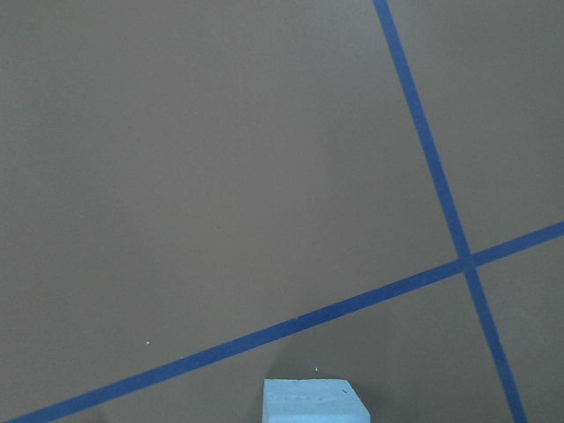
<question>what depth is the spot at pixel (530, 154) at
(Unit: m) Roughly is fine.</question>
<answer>0.31 m.</answer>
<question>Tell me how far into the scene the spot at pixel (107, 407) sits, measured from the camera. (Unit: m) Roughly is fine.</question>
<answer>0.27 m.</answer>
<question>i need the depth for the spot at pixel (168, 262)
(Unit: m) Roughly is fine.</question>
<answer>0.28 m.</answer>
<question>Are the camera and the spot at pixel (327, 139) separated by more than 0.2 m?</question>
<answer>Yes.</answer>
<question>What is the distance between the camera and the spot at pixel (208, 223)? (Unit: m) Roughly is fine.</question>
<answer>0.28 m.</answer>
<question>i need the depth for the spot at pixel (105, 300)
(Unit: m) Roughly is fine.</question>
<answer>0.27 m.</answer>
